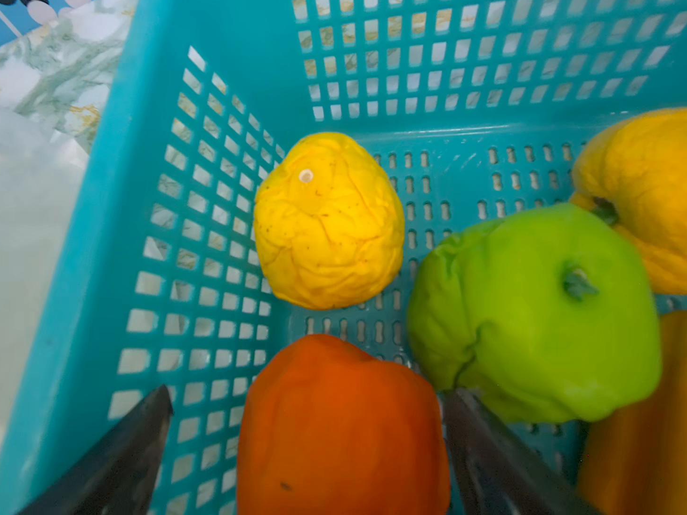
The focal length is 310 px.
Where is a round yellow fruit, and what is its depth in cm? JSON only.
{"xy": [327, 219], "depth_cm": 11.4}
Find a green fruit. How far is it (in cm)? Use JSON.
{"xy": [532, 311], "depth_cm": 8.9}
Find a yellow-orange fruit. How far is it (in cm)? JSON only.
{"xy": [659, 195], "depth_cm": 10.5}
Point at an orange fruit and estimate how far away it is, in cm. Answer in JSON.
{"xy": [342, 429], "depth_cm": 8.4}
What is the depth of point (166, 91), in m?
0.111
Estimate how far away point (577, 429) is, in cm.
12.9
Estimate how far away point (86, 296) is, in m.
0.082
